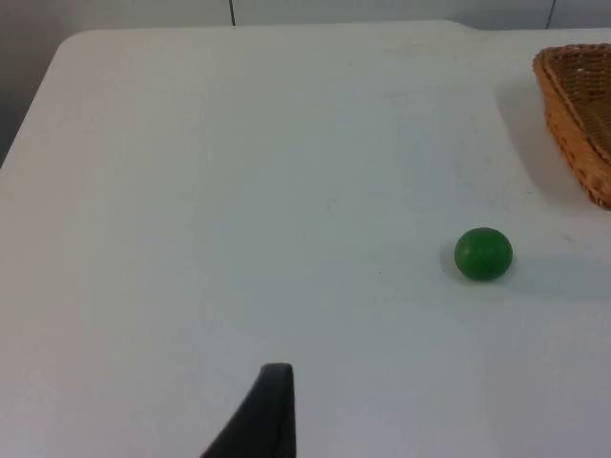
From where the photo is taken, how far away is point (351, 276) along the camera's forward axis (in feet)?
1.619

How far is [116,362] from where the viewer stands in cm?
44.3

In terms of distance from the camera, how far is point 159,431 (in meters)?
0.407

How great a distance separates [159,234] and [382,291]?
20.5cm

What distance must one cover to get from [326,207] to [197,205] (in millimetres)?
122

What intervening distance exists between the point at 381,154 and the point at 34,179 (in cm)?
34.3

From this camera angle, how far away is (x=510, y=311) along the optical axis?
0.469 m

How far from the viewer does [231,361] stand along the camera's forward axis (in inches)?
17.41

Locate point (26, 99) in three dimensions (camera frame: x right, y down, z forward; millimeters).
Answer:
(-401, -199, 838)

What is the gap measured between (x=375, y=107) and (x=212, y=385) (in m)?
0.364

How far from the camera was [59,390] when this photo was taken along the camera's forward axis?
0.428 m

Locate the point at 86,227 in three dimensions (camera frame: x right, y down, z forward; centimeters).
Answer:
(-20.1, -1.1, 53.3)

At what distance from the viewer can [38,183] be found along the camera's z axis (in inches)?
22.52

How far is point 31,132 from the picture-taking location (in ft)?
2.050

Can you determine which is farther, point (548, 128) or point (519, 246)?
point (548, 128)

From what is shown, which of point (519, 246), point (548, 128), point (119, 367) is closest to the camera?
point (119, 367)

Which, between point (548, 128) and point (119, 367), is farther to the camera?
point (548, 128)

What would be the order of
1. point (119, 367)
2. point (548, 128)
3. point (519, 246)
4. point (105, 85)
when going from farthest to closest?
point (105, 85)
point (548, 128)
point (519, 246)
point (119, 367)

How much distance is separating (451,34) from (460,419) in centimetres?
51.2

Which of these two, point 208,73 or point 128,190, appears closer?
point 128,190

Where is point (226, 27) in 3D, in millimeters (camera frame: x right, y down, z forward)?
(-107, -275, 763)

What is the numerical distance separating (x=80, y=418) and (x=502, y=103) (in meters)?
0.517

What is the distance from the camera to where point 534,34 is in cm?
73.8
